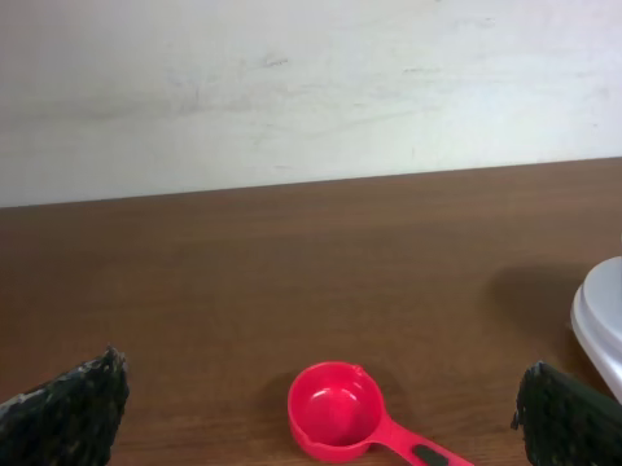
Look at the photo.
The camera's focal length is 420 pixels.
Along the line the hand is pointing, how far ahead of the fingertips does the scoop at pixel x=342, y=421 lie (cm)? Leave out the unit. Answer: 12
